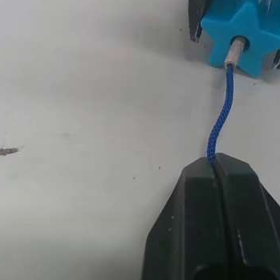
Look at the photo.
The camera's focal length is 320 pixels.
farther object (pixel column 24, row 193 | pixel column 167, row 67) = Pixel column 167, row 67.
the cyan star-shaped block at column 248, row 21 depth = 107 millimetres.
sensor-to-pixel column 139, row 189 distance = 96 millimetres.
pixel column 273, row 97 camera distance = 120 millimetres.
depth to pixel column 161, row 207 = 93 millimetres.
